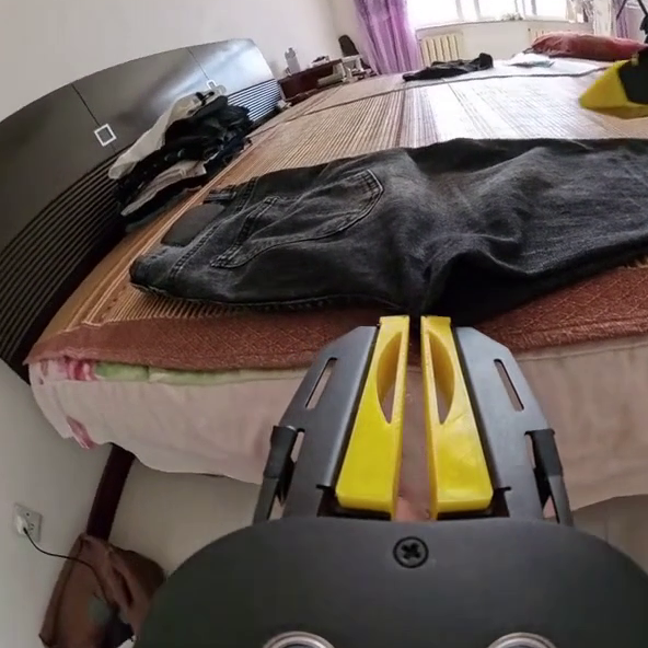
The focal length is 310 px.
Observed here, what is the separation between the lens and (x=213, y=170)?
1.18 meters

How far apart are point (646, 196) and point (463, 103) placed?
0.83 metres

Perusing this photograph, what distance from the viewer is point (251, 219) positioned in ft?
1.73

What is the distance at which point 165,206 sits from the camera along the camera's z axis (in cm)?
126.6

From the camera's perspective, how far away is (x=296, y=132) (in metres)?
1.20

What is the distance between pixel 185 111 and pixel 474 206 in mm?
1241

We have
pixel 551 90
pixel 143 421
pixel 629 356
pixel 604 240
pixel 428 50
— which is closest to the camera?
pixel 629 356

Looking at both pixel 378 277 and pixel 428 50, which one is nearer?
pixel 378 277

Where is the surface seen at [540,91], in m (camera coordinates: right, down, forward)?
(0.758, -0.908, 0.770)

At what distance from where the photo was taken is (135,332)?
515 millimetres

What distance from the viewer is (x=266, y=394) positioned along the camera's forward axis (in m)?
0.36

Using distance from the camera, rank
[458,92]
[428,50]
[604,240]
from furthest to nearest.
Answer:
[428,50], [458,92], [604,240]

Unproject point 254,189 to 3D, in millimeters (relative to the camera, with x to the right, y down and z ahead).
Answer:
(-154, -272, 612)

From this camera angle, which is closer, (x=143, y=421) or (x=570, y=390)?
(x=570, y=390)

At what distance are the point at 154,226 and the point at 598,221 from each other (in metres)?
1.26

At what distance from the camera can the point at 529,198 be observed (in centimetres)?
33.7

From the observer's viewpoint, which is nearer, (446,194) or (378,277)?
(378,277)

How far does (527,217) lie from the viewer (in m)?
0.32

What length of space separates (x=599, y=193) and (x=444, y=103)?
0.87m

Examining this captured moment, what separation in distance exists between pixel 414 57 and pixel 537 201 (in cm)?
565.7

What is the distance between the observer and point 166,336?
1.550ft

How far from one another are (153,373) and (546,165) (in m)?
0.70

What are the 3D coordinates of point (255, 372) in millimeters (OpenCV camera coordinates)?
(-83, 57, 369)
